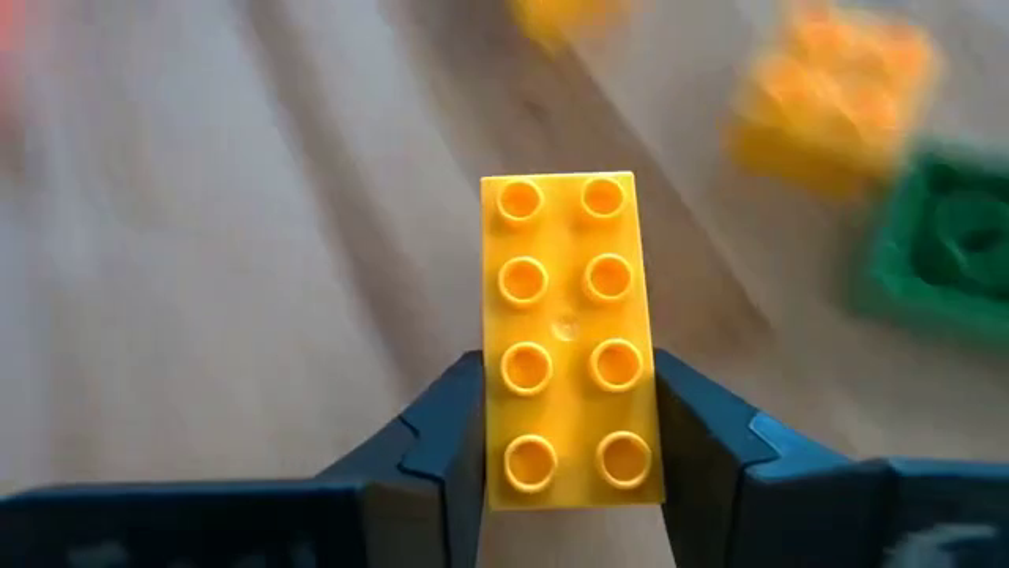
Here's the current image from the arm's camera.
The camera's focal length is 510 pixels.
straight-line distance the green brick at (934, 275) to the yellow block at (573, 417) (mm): 76
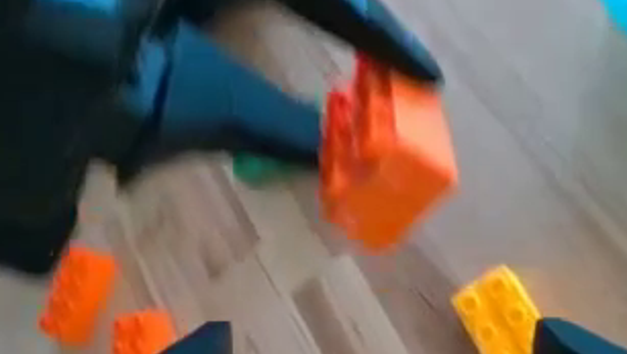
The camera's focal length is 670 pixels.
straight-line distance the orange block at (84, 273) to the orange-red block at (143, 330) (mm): 69
